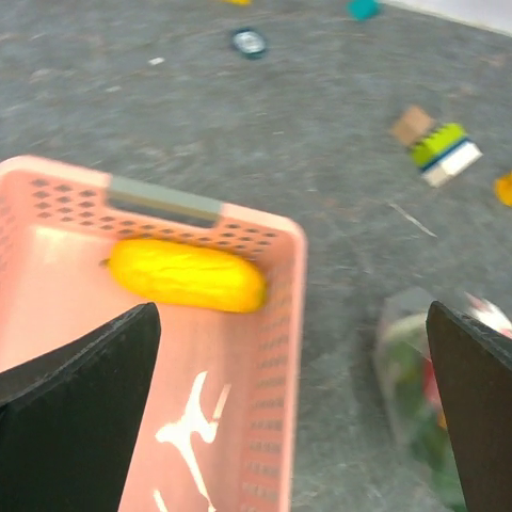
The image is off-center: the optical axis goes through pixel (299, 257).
> What move, in inches along the camera axes (x right, y down, z forward), would bring the gripper's fingertips exactly to the sharp yellow toy mango?
(-3.4, -0.2, 7.7)
